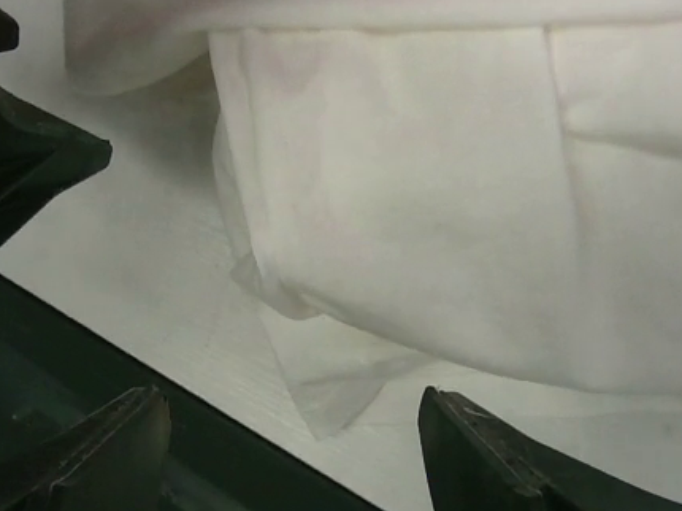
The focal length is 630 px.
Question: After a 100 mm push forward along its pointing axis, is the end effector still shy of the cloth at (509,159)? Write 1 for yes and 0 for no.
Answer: 0

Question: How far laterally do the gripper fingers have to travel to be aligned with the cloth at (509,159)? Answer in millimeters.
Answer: 60 mm right, approximately.

